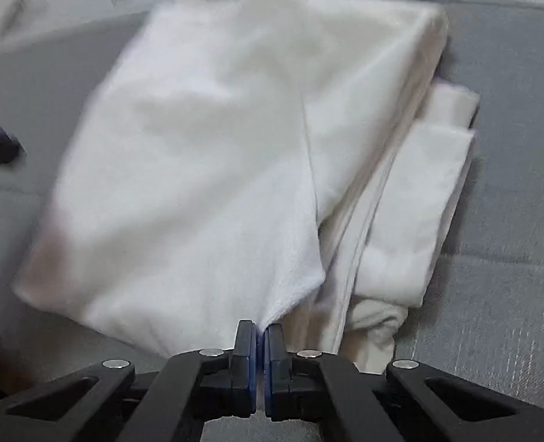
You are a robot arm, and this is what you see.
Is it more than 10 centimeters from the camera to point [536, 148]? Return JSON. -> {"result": true}
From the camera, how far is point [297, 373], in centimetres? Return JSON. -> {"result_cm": 10.3}
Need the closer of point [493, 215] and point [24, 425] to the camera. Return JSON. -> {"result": "point [24, 425]"}
